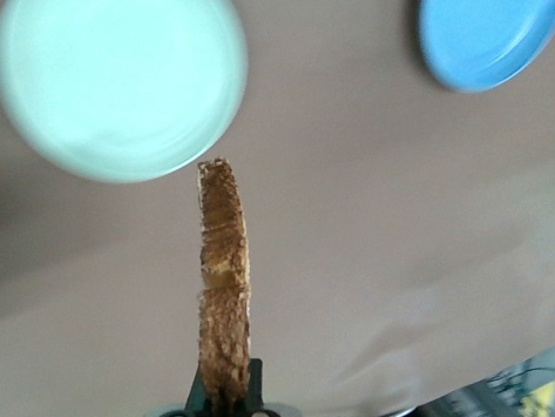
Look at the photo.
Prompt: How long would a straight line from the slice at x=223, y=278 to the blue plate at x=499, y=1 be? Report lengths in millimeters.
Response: 529 millimeters.

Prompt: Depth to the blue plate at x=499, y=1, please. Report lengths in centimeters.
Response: 52.1 centimeters.

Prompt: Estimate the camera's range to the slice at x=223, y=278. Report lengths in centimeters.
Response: 14.1 centimeters.

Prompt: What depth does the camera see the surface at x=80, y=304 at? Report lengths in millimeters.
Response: 499 millimeters.

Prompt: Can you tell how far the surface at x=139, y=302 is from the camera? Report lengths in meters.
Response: 0.528 meters.

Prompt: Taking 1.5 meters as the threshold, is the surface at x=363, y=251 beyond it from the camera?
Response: No.

